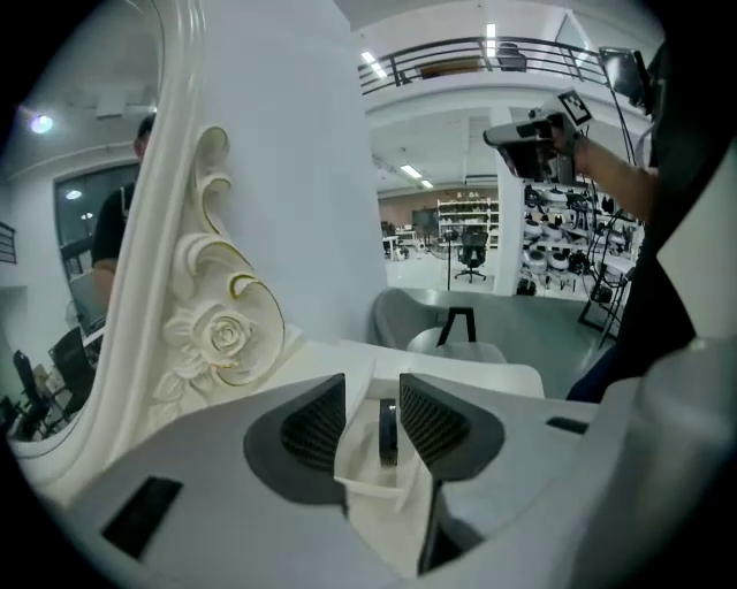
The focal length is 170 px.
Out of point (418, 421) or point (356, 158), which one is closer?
point (418, 421)

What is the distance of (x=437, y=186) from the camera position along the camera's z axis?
13.104ft

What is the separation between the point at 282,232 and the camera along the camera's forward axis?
272 millimetres

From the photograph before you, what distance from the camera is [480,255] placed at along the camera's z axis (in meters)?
3.38

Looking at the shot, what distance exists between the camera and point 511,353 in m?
1.22

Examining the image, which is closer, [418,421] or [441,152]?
[418,421]

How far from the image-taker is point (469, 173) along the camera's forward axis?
349.7 cm

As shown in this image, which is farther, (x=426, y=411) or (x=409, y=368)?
(x=409, y=368)

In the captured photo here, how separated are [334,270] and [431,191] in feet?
15.73

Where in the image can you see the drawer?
(355, 474)

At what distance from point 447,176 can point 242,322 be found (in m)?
5.06

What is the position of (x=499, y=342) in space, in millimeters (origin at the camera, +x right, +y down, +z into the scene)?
(1188, 477, 1378)

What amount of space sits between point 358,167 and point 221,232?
1.502ft

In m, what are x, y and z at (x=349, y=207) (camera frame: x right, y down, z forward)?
(-0.061, -0.227, 0.441)

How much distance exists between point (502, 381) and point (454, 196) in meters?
4.94

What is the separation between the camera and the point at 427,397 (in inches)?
3.15

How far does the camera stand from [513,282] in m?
1.95

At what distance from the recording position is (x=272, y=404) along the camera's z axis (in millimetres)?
65
